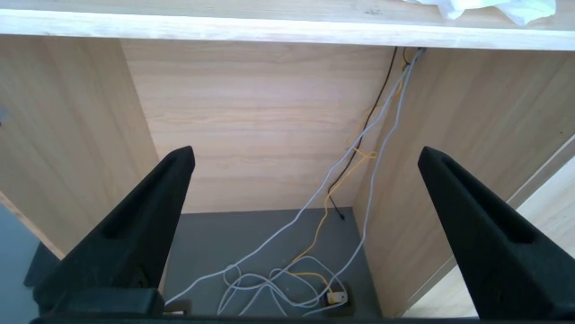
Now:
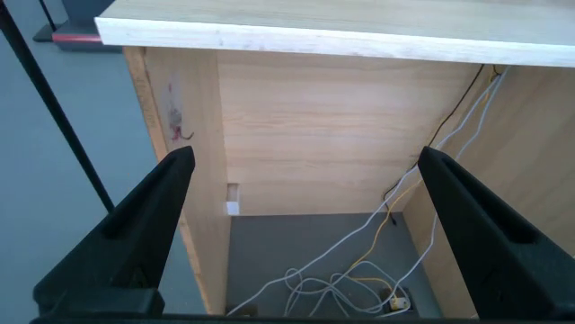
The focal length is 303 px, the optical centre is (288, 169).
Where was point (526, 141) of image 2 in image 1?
[432, 130]
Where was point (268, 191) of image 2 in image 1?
[208, 187]
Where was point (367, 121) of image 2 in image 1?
[291, 114]
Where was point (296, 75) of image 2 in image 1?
[207, 70]
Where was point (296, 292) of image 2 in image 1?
[232, 287]
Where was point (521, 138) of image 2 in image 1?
[428, 127]
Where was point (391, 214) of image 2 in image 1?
[336, 209]
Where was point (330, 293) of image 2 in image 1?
[267, 288]
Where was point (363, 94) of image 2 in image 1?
[281, 87]
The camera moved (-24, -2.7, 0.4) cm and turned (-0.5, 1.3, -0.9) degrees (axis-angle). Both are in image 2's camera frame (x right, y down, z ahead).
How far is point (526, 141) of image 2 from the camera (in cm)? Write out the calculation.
Match in image 1: (432, 130)
Lens distortion: small
Corrected for the turn = (432, 130) rotated by (0.5, -1.3, 0.9) degrees = (424, 130)
Parallax in x = 424 - 526 = -102 px
Pixels from centre = 424 - 288 = 136 px
Depth = (focal length · move right - pixels from centre · move ahead) / parallax = (303 · (-24) - 136 · 0.4) / (-102) = (-7272 - 54.4) / (-102) = -7326.4 / (-102) = 71.8 cm
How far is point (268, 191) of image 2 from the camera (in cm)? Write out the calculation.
Match in image 1: (208, 187)
Lens distortion: small
Corrected for the turn = (208, 187) rotated by (0.5, -1.3, 0.9) degrees = (200, 183)
Parallax in x = 200 - 268 = -68 px
Pixels from centre = 200 - 288 = -88 px
Depth = (focal length · move right - pixels from centre · move ahead) / parallax = (303 · (-24) - (-88) · 0.4) / (-68) = (-7272 - (-35.2)) / (-68) = -7236.8 / (-68) = 106.4 cm
